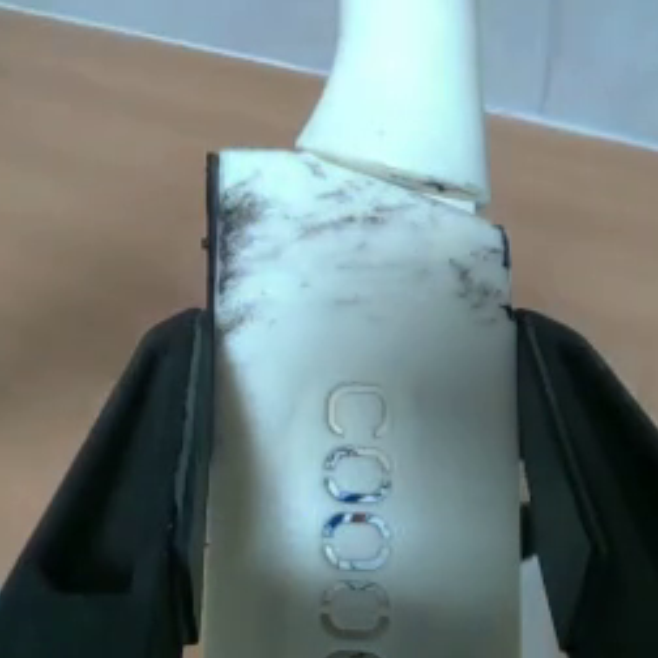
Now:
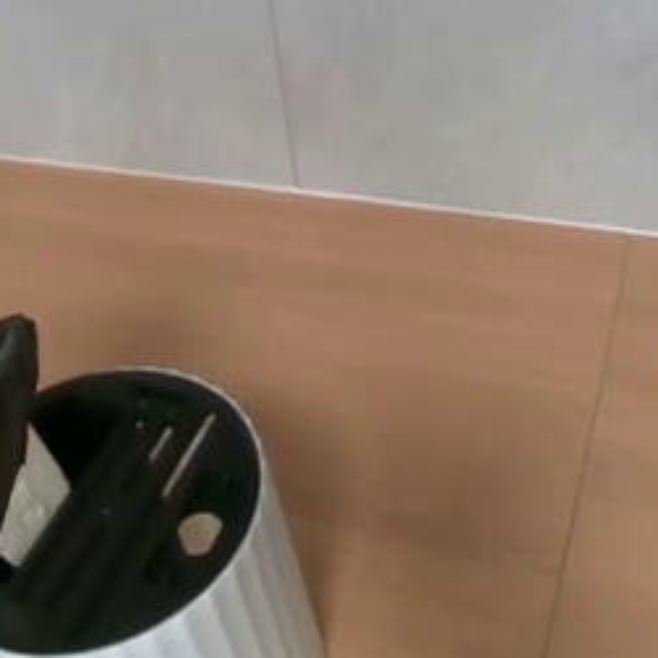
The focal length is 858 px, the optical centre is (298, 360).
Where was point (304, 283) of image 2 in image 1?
[544, 222]
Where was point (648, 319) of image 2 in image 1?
out of view
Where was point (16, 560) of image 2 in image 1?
hidden
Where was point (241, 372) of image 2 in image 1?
hidden
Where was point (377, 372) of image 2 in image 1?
[625, 327]
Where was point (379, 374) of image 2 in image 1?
[628, 330]
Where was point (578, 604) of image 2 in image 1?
out of view
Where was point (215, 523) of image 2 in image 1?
hidden
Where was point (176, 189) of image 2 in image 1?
hidden
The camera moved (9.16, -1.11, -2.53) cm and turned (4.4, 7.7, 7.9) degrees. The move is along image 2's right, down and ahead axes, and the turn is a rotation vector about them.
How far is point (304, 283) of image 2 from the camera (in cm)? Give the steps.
In image 1: (544, 222)
Lens distortion: small
With the camera's turn undone = (544, 222) rotated by (-4.4, -7.7, -7.9) degrees = (406, 268)
Disparity in x = 406 − 304 = 102 px
Pixels from centre = 406 − 298 = 108 px
Depth = (focal length × move right − pixels from centre × move ahead) / disparity = (858 × 9.16 − 108 × (-2.53)) / 102 = (7859.28 − (-273.24)) / 102 = 8132.52 / 102 = 79.7 cm
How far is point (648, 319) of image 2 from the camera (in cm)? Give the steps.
In image 1: out of view, so can't triangulate
Depth by eye ≈ 69.8 cm
